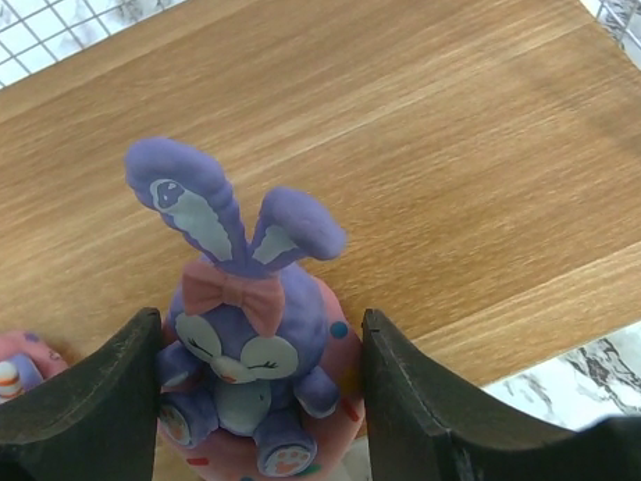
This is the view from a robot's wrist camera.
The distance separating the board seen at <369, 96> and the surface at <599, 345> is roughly 112 mm.
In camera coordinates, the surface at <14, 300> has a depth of 190 mm.
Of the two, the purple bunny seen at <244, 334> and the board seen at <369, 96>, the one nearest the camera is the purple bunny.
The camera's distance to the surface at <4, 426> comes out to 72 mm.
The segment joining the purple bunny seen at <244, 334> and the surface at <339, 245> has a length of 31 mm.
